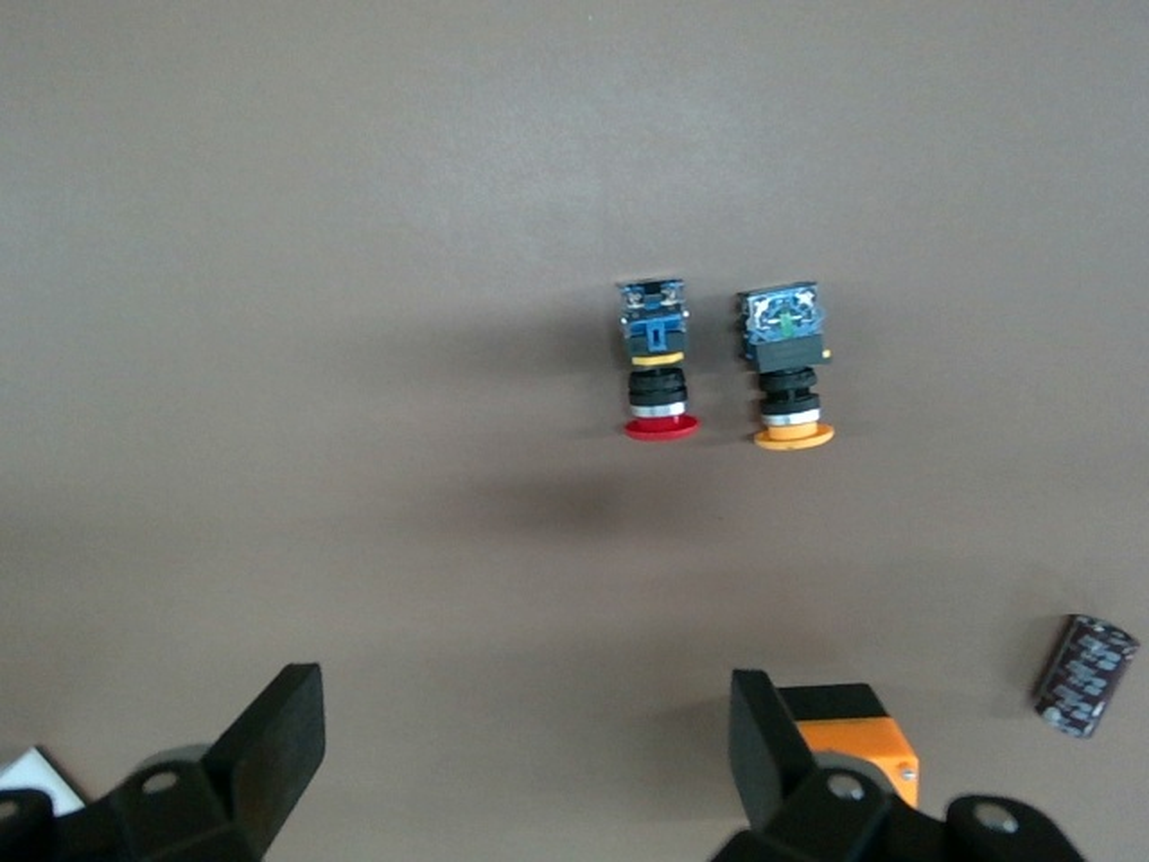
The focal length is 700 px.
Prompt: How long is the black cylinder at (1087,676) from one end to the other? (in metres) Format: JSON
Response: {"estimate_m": 0.07}

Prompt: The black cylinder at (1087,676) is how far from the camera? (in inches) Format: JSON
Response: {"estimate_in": 15}

